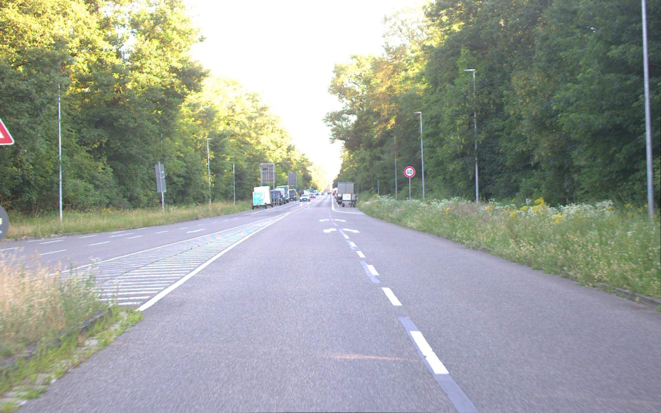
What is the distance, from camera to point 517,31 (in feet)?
240

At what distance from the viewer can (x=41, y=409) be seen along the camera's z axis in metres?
8.35

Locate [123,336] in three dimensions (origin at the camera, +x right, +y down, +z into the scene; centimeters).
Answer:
(-218, 142, 1257)

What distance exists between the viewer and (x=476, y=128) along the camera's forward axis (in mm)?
67535

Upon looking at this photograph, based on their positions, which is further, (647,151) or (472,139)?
(472,139)

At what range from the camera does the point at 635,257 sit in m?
18.9

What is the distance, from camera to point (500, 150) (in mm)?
67510

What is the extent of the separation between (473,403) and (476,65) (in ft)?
211

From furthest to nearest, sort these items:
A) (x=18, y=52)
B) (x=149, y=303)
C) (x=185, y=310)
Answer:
(x=18, y=52) → (x=149, y=303) → (x=185, y=310)

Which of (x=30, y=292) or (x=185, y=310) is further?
(x=185, y=310)

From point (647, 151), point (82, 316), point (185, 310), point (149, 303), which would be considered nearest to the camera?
point (82, 316)

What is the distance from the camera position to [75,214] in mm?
69923

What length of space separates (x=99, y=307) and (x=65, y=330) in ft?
7.21

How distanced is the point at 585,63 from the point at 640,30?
7022mm

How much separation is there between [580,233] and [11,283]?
12.9 metres

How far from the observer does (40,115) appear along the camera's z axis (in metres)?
60.7

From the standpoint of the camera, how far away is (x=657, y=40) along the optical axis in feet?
111

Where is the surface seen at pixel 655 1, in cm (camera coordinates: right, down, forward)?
(941, -576, 3396)

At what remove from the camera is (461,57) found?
243ft

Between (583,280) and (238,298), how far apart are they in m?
6.80

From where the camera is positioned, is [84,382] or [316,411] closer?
[316,411]

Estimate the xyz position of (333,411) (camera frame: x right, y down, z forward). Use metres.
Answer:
(0.04, 1.46, 8.29)

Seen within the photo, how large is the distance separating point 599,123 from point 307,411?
29701 mm
